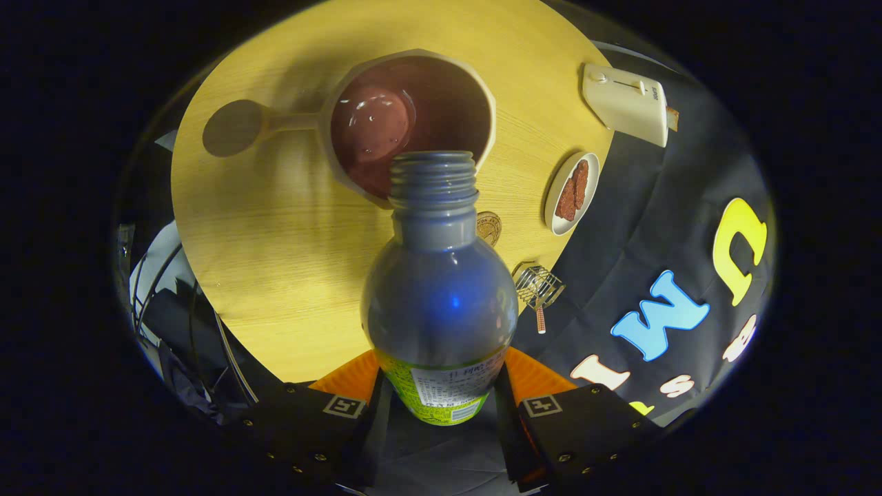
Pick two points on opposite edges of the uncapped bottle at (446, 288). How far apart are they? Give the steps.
Physical size ~ 5.7 cm
Edge pixels: (364, 288), (515, 288)
Apparent size = 515 - 364 = 151 px
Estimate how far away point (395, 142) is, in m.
0.174
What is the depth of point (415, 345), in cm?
7.1
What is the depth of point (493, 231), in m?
0.384
